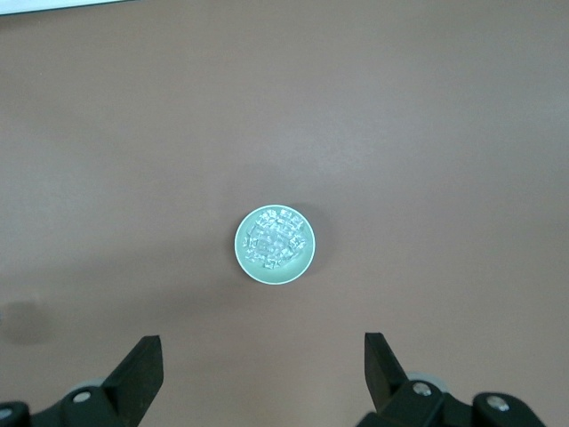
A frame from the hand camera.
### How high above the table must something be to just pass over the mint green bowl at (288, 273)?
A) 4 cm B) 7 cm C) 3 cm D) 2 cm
A)

